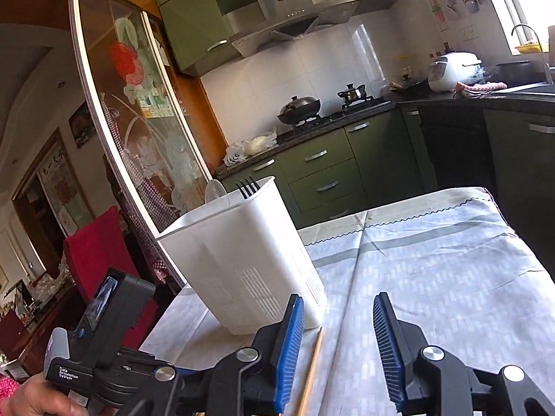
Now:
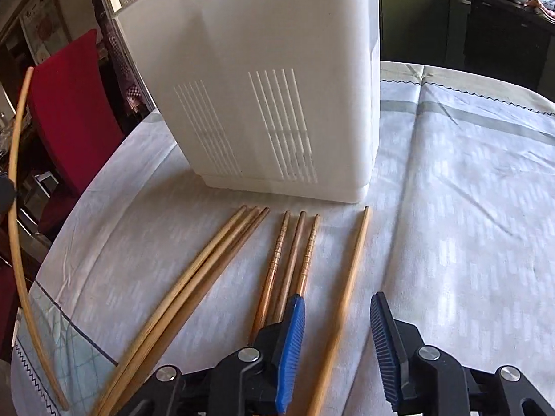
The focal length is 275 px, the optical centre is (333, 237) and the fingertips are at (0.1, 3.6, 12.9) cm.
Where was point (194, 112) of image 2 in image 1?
[215, 292]
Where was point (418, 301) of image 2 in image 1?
[348, 369]
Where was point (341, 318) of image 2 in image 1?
[308, 387]
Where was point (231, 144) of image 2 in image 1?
[239, 307]
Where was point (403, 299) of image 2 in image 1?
[340, 370]
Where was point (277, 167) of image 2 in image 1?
[266, 316]
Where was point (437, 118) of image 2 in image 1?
[368, 255]
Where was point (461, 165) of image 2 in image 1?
[382, 283]
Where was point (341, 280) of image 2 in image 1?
[308, 369]
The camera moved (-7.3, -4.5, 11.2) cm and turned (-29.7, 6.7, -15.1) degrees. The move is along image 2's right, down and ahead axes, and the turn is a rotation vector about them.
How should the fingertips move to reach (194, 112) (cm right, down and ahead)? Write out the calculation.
Same point in image 1: (215, 292)
Lens distortion: too large to triangulate
Depth by eye: about 13.6 cm
Right of the camera: about -8.3 cm
Down from the camera: about -7.4 cm
From the fingertips = (right, down, depth) - fingertips = (-8.3, -7.4, 13.6) - (0.1, 3.6, 12.9) = (-8.4, -11.0, 0.7) cm
Would closing now pinch that exact spot? no
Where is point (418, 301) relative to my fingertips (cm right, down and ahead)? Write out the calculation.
Same point in image 1: (348, 369)
Lens distortion: significant, but it mostly cancels in the depth
Corrected for the turn = (348, 369) rotated by (29.7, -6.7, 15.1) degrees = (302, 214)
Parallax in x = 302 - 418 = -116 px
Pixels from centre = 302 - 333 = -31 px
Depth = (focal length * move right - pixels from centre * move ahead) / parallax = (275 * (-7.3) - (-31) * 11.2) / (-116) = (-2007.5 - (-347.2)) / (-116) = -1660.3 / (-116) = 14.3 cm
Right of the camera: about 4.6 cm
Down from the camera: about 3.5 cm
From the fingertips = (right, down, depth) - fingertips = (4.6, 3.5, 14.3) - (0.1, 3.6, 12.9) = (4.5, -0.1, 1.4) cm
Would closing now pinch that exact spot? maybe
